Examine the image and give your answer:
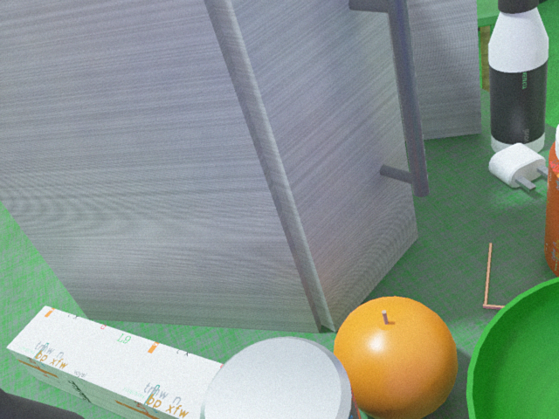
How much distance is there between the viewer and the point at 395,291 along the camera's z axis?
17.06 inches

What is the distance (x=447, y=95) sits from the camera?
530 mm

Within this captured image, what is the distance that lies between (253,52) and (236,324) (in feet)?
0.772

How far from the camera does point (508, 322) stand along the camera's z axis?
34.0 cm

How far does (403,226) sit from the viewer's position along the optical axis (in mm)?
443

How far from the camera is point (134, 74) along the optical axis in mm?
303

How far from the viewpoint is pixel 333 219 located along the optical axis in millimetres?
370

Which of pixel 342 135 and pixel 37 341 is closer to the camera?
pixel 342 135

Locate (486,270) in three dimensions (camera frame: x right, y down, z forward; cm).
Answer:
(15.6, 4.6, 42.3)

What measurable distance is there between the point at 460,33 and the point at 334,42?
0.718ft

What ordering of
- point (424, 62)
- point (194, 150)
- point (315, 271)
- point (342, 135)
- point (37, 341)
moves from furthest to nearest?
point (424, 62) → point (37, 341) → point (315, 271) → point (342, 135) → point (194, 150)

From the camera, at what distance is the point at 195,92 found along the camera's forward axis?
30.0 centimetres

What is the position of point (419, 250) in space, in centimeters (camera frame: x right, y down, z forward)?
(11.5, 3.3, 45.9)

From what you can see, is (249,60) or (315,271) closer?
(249,60)

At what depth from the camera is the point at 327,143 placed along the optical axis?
0.342 m

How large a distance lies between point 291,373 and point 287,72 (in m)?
0.155

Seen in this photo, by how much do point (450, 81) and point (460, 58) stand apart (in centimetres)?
2.4

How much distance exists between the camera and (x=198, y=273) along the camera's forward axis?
410 mm

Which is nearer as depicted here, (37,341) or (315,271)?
(315,271)

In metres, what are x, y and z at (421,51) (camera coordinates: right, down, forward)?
(0.128, -0.142, 0.506)

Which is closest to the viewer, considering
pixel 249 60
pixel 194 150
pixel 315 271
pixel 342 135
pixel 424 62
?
pixel 249 60

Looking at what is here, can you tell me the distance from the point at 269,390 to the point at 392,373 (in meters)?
0.082

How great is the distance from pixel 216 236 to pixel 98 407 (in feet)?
0.551
